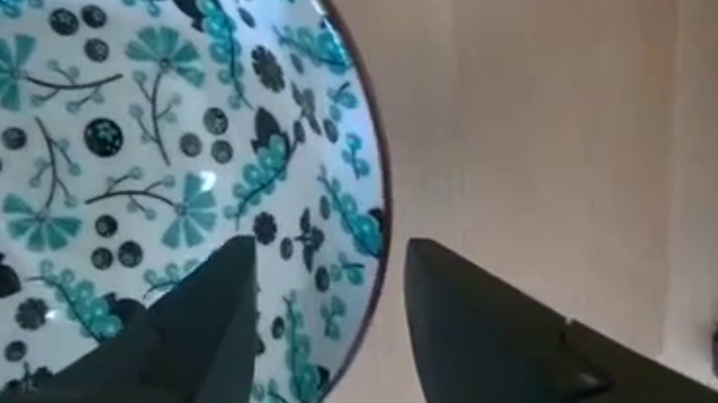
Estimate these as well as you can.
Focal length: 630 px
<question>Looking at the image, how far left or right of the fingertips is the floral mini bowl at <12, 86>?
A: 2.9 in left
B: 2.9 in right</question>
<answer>A</answer>
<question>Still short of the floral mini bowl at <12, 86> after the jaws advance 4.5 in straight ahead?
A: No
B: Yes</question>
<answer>A</answer>
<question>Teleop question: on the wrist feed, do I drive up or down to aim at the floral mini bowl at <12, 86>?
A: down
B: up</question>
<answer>B</answer>
